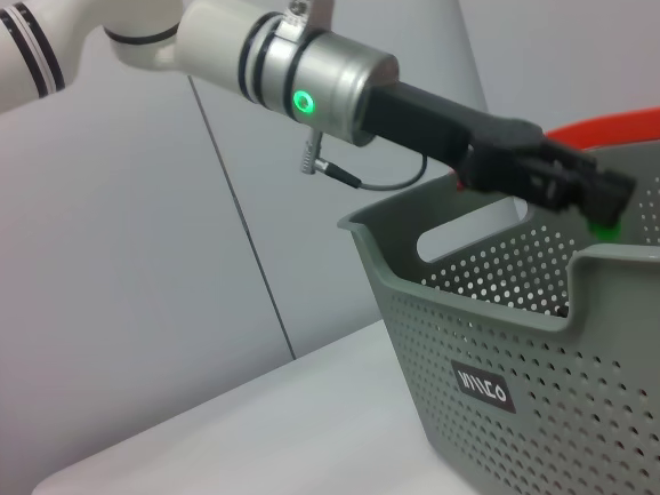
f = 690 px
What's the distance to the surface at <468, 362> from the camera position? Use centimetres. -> It's 39.9 cm away.
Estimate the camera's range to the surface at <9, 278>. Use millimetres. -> It's 777 mm away.
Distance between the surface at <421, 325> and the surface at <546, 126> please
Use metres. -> Roughly 0.459 m in a straight line.
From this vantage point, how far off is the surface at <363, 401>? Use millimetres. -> 681 mm or so.
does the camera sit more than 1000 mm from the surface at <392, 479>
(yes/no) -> No
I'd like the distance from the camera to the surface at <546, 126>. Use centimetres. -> It's 81.0 cm away.
